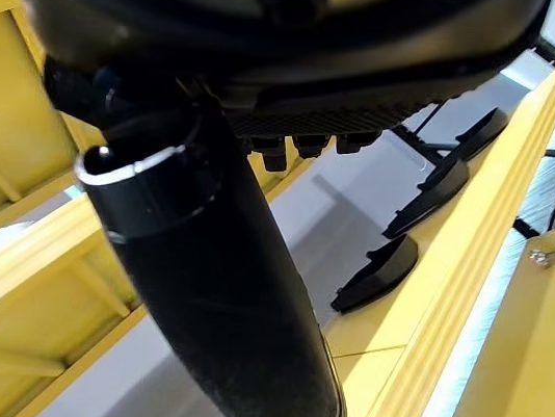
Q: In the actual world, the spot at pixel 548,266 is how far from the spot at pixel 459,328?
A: ~66.5cm
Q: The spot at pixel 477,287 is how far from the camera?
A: ~41.1cm
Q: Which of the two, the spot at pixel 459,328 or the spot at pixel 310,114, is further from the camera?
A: the spot at pixel 459,328
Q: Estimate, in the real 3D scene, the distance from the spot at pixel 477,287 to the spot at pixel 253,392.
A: ~44.1cm
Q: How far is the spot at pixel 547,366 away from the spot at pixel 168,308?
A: ~83.5cm
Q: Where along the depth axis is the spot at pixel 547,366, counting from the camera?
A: ~61.0cm
